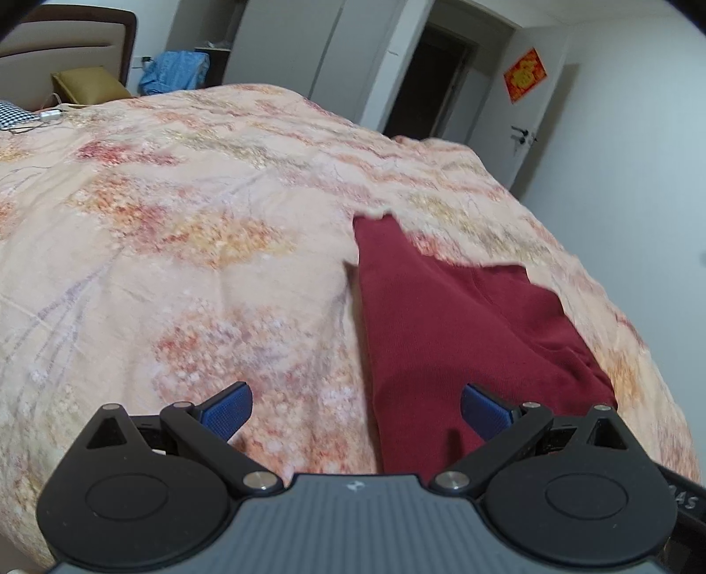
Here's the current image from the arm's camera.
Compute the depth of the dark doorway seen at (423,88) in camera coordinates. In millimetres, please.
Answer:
around 3415 mm
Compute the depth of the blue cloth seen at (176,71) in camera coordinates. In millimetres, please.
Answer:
around 1708 mm
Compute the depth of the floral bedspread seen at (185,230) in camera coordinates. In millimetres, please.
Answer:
around 288 mm
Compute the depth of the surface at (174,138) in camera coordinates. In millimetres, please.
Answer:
around 508 mm
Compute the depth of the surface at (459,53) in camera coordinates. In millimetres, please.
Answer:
around 3099 mm
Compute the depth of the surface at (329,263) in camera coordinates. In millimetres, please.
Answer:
around 333 mm
